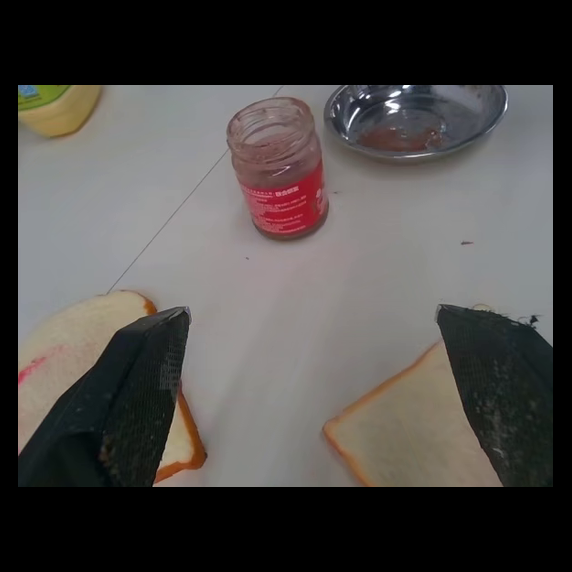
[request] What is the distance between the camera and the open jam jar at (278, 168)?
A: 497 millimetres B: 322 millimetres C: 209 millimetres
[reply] C
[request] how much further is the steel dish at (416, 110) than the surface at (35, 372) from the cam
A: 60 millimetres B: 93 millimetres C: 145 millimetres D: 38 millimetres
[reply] B
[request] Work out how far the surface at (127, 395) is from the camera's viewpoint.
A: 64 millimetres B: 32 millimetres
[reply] A
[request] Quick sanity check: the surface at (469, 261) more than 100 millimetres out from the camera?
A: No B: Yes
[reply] B
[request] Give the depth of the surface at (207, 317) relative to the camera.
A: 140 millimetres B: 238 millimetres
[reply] B
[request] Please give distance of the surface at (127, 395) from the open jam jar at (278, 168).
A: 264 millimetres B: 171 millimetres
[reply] B
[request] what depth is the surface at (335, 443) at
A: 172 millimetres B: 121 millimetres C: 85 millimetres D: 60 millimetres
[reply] A
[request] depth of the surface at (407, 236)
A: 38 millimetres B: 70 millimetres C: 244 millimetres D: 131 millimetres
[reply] C
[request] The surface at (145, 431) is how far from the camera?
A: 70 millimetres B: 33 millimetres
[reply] A
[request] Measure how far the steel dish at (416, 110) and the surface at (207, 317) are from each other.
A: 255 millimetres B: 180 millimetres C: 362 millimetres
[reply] A
